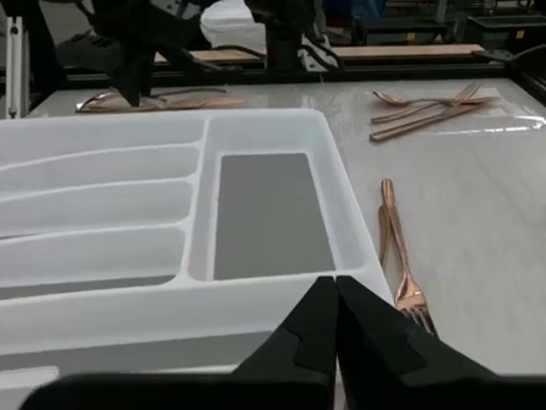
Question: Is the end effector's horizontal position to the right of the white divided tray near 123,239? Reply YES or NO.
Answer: YES

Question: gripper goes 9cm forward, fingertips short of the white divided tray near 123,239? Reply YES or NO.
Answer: YES

